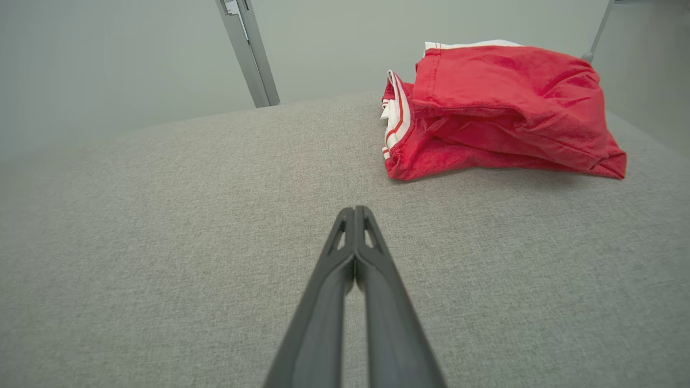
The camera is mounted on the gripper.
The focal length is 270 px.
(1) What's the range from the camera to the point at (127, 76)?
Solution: roughly 61.7 centimetres
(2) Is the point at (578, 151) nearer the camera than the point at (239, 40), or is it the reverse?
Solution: the point at (578, 151)
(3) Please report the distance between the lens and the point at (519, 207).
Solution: roughly 19.4 centimetres
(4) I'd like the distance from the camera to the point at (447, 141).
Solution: roughly 22.9 centimetres
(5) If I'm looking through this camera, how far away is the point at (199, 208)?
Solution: roughly 23.9 centimetres
